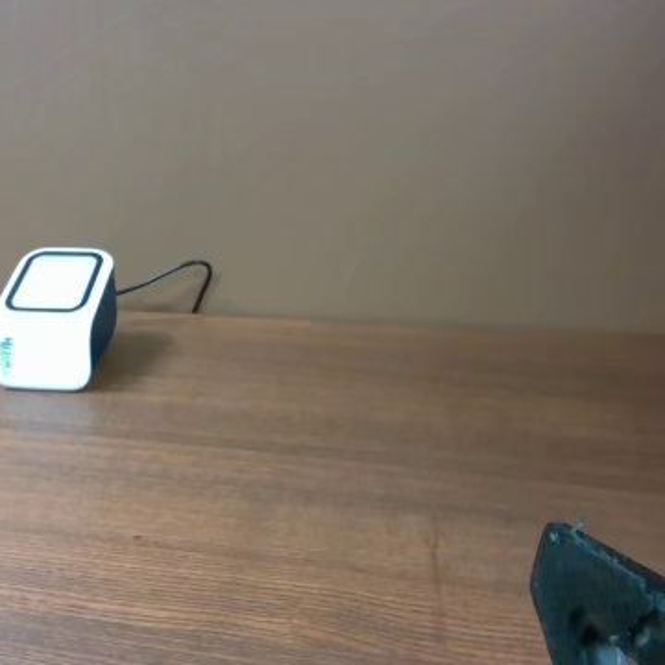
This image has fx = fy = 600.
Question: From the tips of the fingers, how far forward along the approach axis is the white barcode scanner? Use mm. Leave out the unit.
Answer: 372

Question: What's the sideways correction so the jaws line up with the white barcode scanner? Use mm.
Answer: left by 159

